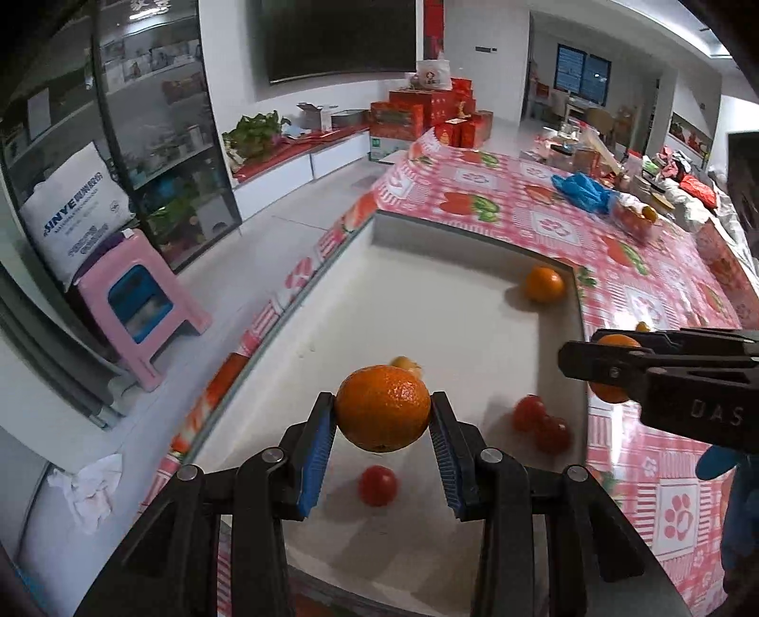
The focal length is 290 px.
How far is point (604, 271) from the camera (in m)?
0.29
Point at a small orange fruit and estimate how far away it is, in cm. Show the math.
Pixel: (380, 403)
Edges: (334, 408), (430, 408)
Size in the image = 430 − 334 = 96 px
True size ≈ 3.6 cm
Depth = focal length × true size / size in the image = 290 × 3.6 / 96 = 10.9 cm
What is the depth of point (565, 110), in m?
3.34
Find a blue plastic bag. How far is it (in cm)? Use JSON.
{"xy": [583, 191], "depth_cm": 39.8}
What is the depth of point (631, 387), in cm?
7.8
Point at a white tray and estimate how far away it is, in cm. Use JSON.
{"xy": [433, 294], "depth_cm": 25.6}
